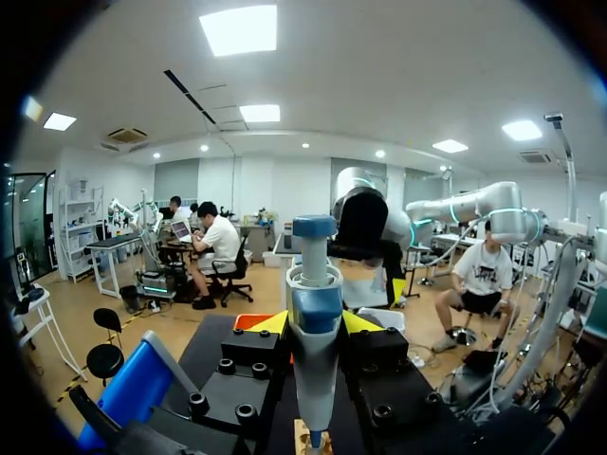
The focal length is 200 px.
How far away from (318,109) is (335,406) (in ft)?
10.579

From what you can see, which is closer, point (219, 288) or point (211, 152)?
point (219, 288)

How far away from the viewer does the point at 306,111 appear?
2.680 meters

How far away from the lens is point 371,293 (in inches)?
96.46

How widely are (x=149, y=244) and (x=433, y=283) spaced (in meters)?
4.479

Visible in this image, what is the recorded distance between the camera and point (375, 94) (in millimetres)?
1992

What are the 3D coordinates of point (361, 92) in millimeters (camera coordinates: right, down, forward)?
(609, -1802, 1987)

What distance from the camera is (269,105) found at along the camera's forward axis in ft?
7.686

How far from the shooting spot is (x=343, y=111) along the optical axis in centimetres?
261.6

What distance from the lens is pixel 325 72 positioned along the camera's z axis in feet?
5.325

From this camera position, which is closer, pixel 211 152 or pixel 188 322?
pixel 188 322

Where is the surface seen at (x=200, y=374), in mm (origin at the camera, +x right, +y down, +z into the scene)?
(-300, 369, 380)

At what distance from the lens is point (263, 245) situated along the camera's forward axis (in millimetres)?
3953

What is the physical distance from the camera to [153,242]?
2.138m

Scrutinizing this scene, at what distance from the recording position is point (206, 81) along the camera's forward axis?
1.514m

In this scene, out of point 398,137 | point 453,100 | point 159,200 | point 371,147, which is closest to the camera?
point 453,100

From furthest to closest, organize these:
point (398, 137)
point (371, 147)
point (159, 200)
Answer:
1. point (159, 200)
2. point (371, 147)
3. point (398, 137)

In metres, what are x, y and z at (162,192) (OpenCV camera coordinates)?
(-4.458, -1.303, 4.658)

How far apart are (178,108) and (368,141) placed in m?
3.510

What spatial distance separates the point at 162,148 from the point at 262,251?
10.998 ft

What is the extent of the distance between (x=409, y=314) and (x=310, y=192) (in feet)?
13.290

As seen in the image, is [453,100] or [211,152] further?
[211,152]

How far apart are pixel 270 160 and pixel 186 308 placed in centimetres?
404.3
